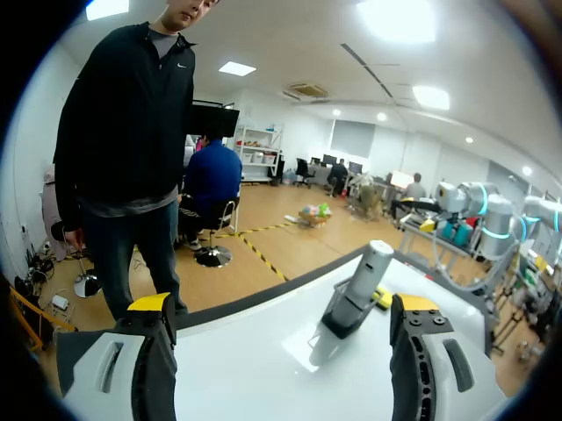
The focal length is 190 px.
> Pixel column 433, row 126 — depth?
2.813 metres
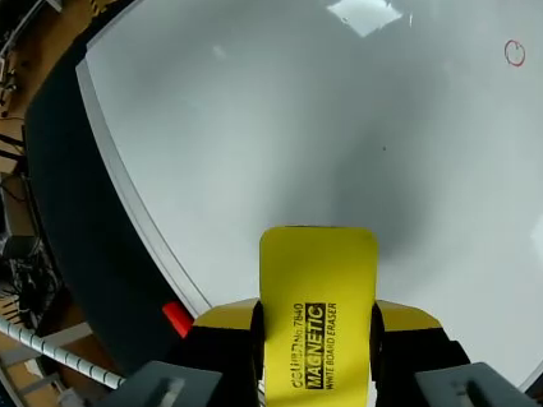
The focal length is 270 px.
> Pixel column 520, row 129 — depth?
0.144 metres
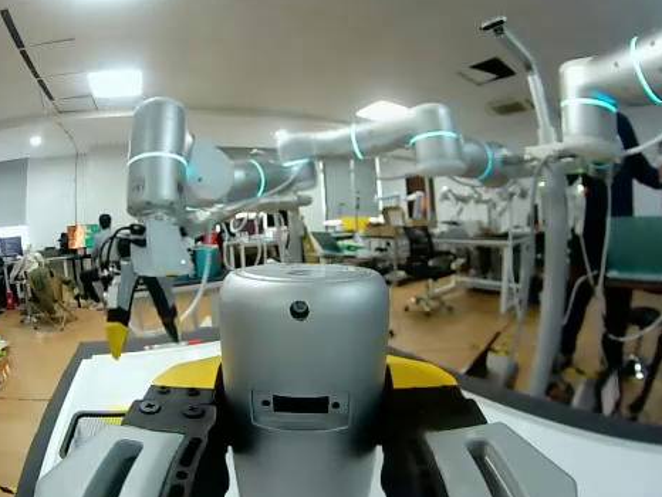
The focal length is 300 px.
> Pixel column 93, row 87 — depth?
2.066 metres
